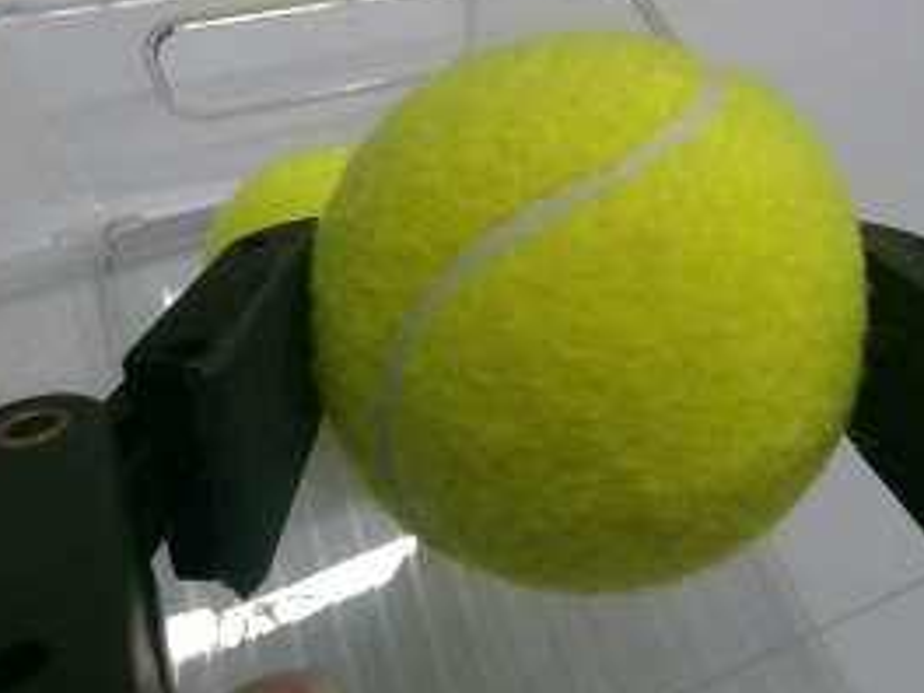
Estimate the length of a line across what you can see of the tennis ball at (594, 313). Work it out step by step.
Real size ~ 6.6 cm
Endpoints: (313, 313), (862, 313)
Size in the image = 862 - 313 = 549 px
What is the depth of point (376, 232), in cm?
8.6
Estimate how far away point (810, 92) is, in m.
0.30
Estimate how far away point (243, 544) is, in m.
0.08
